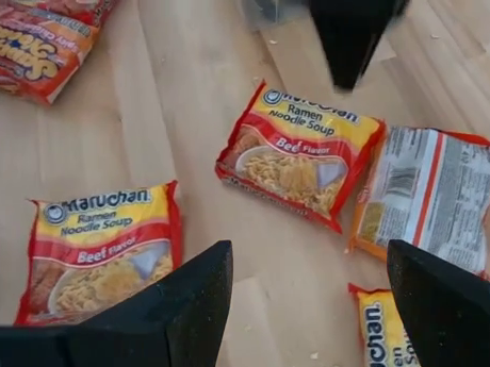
> A scanner reads this picture one horizontal line at a time, beginning with the bottom line. Which of the red-and-yellow noodle packet near (392, 362) or the snack packet near (295, 155) does it reach first?
the red-and-yellow noodle packet
> If this photo were printed on thin paper and held up to a light, would the red-and-yellow noodle packet near (392, 362) look to the right or left of the snack packet near (295, 155) when seen from the front?
right
> Of left or right, which half of the picture lacks the red-and-yellow noodle packet near (392, 362)?
left
> If the photo is trimmed a little at a time from the bottom, which of the snack packet near (295, 155) or the red-and-yellow noodle packet near (392, 362) gets cut off first?
the red-and-yellow noodle packet
